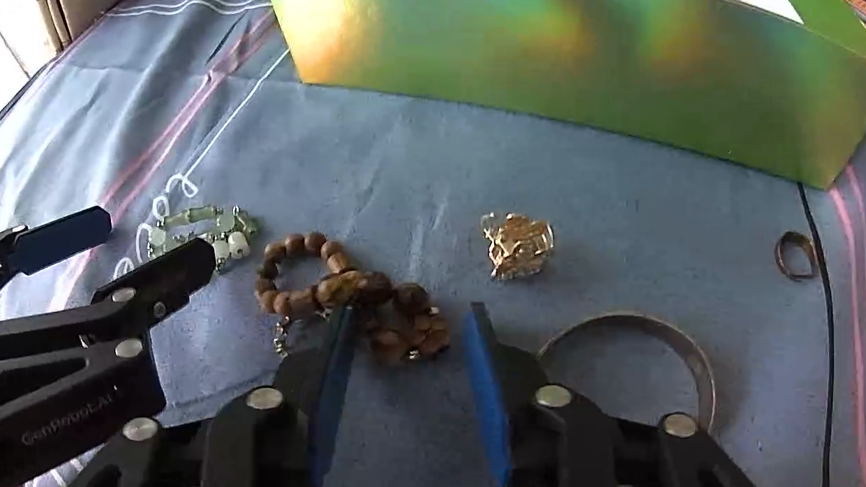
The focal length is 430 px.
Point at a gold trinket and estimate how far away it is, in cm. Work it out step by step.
Pixel: (519, 241)
Endpoints: (489, 248), (553, 235)
Span in the image = √((553 - 489)² + (248 - 235)²) = 65 px
Physical span ≈ 2.0 cm
Depth = focal length × physical span / span in the image = 430 × 2.0 / 65 = 13.2 cm
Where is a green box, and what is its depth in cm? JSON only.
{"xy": [624, 8], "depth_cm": 11.8}
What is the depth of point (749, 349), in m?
0.102
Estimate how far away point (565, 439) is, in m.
0.064
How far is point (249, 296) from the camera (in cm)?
14.5
